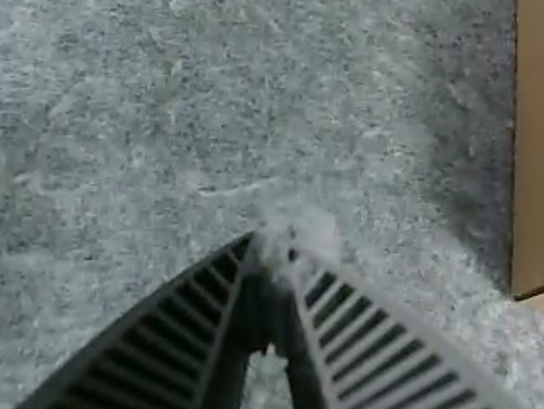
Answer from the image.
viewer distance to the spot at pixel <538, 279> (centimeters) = 21.6
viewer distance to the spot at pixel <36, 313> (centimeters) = 18.7
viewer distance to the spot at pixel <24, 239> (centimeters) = 19.2
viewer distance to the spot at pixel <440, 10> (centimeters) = 26.5
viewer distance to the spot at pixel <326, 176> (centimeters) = 22.5
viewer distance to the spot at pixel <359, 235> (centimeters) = 22.1
